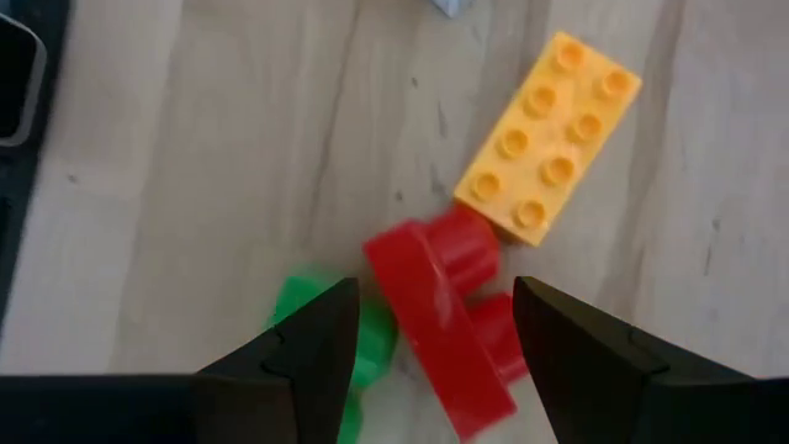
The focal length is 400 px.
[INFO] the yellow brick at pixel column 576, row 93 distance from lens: 4.9 in.
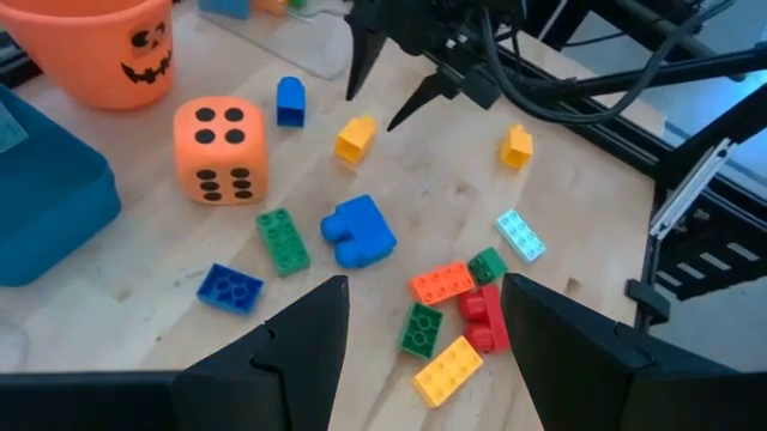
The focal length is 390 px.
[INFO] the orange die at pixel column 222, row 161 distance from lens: 13.3 in.
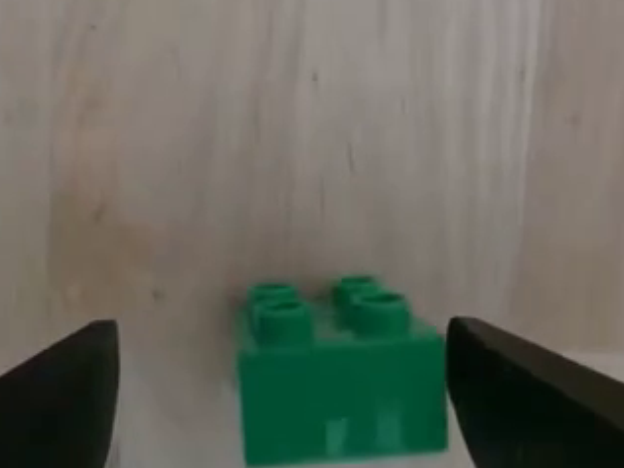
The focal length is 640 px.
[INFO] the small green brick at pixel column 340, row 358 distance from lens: 3.8 in.
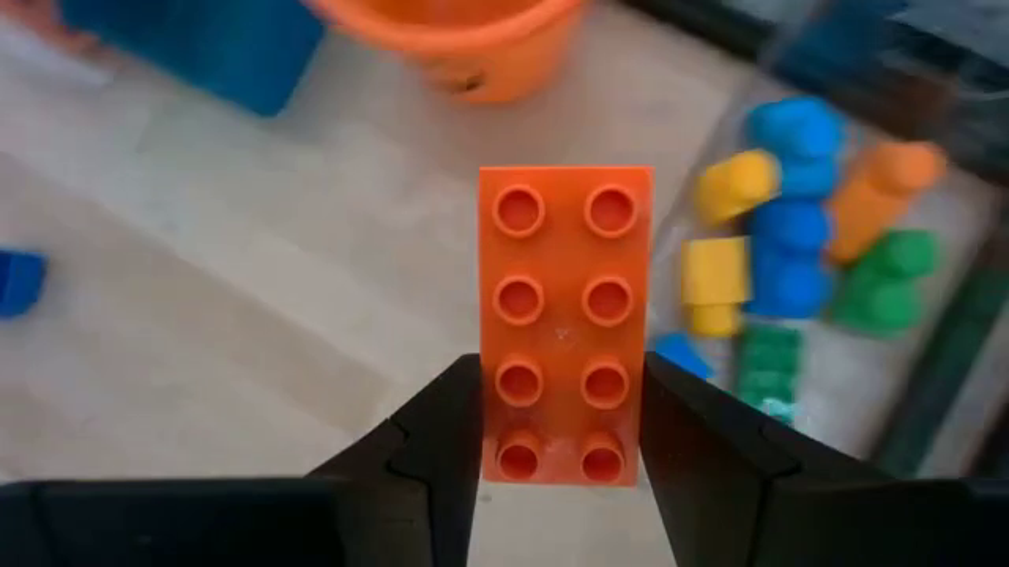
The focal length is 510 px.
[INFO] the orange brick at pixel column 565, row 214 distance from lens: 3.6 in.
